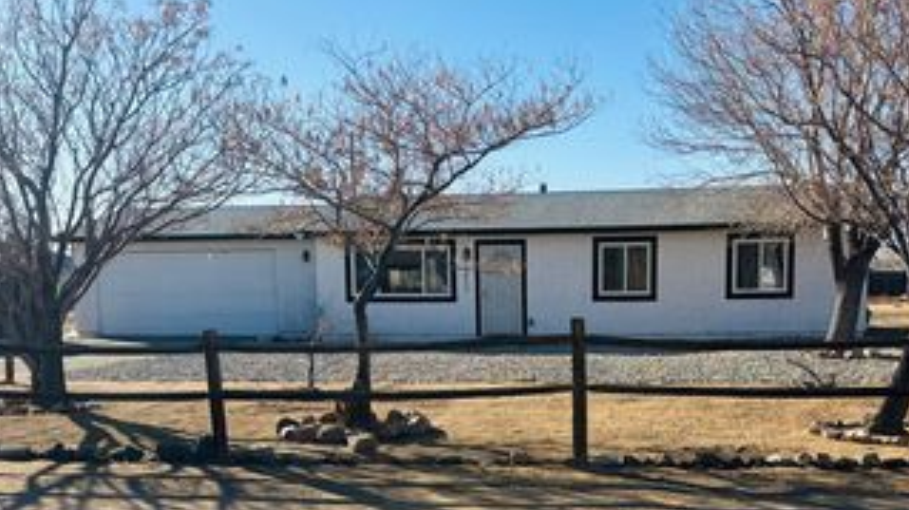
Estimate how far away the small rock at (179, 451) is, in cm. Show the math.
Opposite edges: (155, 451), (198, 451)
Physical span ~ 36.1 cm
Apparent span = 198 - 155 = 43 px
Focal length ~ 950 px
Distance = focal length * physical span / apparent span = 950 * 36.1 / 43 = 797.6 cm
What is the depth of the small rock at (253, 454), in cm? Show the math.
Opposite edges: (229, 456), (277, 457)
Physical span ~ 40.8 cm
Apparent span = sqrt((277 - 229)**2 + (457 - 456)**2) = 48 px
Distance = focal length * physical span / apparent span = 950 * 40.8 / 48 = 807.5 cm
